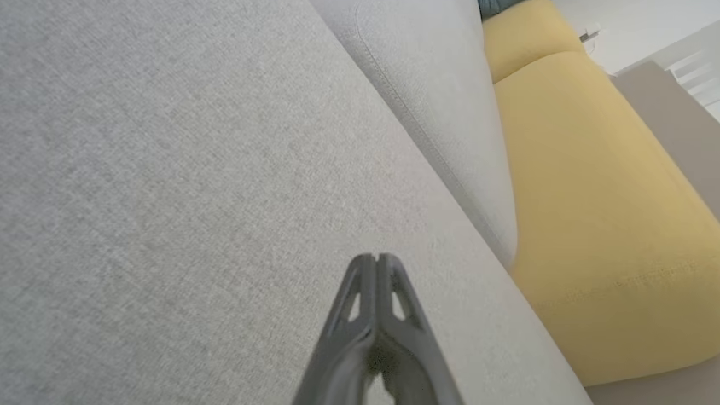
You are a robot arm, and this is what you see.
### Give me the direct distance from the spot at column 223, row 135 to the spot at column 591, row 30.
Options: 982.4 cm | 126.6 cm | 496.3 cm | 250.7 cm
250.7 cm

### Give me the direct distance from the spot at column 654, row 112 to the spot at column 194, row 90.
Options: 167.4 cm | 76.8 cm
167.4 cm

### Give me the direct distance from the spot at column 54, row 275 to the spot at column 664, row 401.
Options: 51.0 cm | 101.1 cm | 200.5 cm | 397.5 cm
101.1 cm

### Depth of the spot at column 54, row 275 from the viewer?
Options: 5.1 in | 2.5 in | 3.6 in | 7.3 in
5.1 in

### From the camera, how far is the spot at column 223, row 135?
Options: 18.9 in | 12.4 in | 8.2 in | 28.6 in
8.2 in

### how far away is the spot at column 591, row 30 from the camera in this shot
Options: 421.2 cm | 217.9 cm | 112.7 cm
217.9 cm

